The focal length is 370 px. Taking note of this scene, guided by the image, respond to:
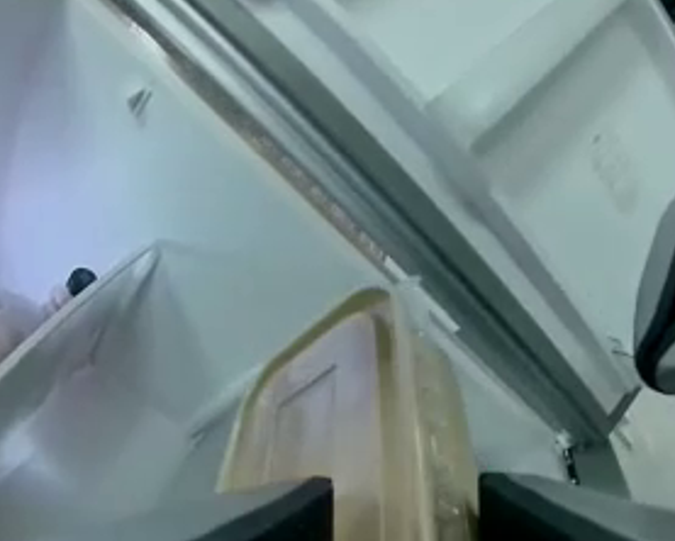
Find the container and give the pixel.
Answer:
(344, 393)

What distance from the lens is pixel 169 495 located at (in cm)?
46.1

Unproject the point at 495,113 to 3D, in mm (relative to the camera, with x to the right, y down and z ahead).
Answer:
(122, -129, 266)

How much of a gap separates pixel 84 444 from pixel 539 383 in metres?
0.583

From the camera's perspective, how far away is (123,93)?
11.97 inches

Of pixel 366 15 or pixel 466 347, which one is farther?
pixel 466 347

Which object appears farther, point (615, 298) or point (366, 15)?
point (615, 298)

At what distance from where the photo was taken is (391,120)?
0.918ft

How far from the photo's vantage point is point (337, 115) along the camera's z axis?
278 mm

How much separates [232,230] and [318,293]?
100 millimetres

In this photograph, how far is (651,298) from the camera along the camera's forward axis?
4.68 inches

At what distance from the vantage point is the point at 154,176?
33.7 centimetres

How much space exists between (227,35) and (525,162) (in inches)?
11.05

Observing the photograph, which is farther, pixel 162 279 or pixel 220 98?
pixel 162 279

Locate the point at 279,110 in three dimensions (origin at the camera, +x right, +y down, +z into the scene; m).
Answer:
(-0.048, -0.125, 0.284)

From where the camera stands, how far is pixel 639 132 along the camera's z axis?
338 millimetres

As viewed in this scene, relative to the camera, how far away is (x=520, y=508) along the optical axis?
0.061 metres

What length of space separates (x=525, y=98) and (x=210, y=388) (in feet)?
1.631
